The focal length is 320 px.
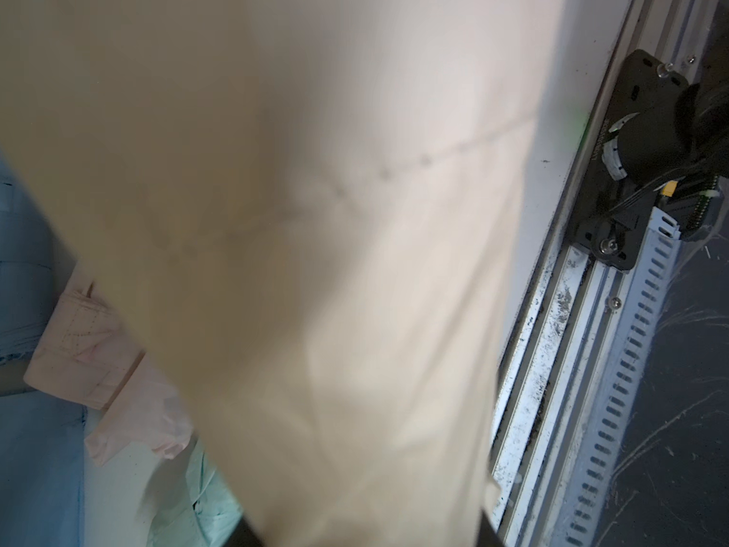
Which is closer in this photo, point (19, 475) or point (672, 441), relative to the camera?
point (19, 475)

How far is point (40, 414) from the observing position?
204 millimetres

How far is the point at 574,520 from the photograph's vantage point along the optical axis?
0.281 m

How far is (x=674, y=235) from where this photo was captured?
0.316m

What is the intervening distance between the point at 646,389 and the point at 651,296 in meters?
0.082

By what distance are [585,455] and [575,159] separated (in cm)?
25.6

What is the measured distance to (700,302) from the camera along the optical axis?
31.7 cm

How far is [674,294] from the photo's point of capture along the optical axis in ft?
1.025

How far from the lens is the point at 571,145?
308 mm

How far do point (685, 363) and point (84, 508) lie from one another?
0.521m

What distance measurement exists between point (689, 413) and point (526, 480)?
0.582 ft

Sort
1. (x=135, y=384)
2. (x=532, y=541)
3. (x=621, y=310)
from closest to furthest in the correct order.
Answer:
(x=135, y=384) → (x=532, y=541) → (x=621, y=310)

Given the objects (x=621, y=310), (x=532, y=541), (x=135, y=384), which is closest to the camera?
(x=135, y=384)

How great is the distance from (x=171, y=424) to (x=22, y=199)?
166 millimetres

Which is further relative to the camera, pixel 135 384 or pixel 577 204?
pixel 577 204

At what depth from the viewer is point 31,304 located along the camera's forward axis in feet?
0.670

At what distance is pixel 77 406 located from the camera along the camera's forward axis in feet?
0.729

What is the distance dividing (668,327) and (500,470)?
0.211m

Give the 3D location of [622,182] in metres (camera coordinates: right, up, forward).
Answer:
(0.239, 0.079, 0.297)

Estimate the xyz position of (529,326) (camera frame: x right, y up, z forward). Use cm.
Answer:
(14.9, -4.5, 29.0)

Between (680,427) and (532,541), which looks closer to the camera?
(532,541)

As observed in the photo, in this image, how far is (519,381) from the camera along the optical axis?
0.286m

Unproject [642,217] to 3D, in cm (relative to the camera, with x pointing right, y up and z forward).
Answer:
(26.1, 4.9, 30.1)
